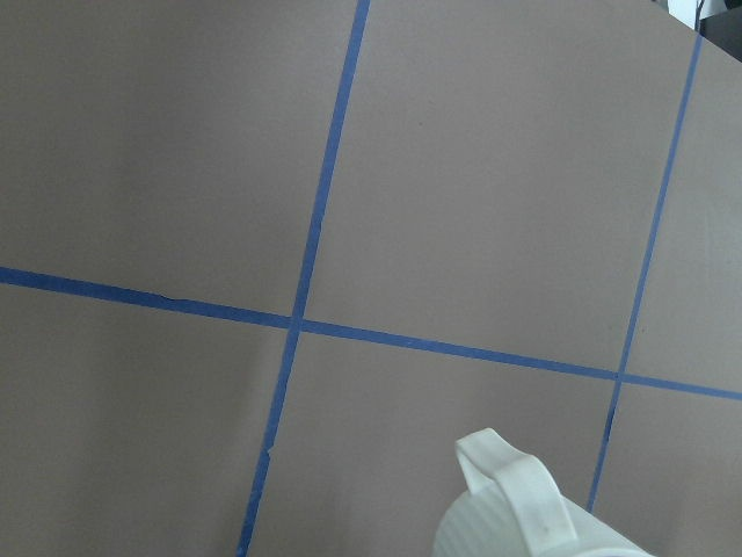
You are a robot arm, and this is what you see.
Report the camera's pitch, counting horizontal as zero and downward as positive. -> 63 deg
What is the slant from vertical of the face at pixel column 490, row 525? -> 16 deg
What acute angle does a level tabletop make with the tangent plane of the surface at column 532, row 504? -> 35 deg
